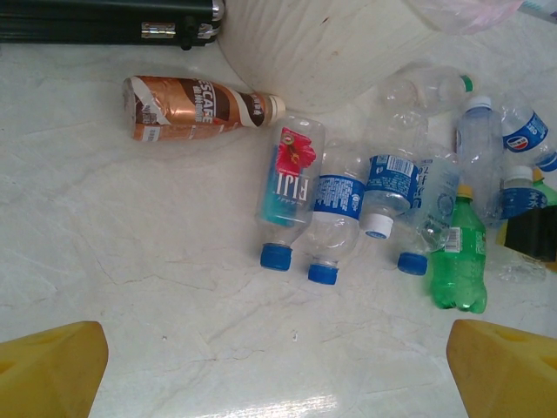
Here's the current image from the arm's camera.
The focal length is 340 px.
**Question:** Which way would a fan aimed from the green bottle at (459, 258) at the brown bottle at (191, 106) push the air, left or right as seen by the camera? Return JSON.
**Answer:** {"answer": "left"}

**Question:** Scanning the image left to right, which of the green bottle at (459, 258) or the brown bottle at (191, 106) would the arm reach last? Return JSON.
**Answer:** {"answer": "the green bottle"}

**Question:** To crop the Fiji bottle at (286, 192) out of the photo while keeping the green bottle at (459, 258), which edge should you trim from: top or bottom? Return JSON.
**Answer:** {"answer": "top"}

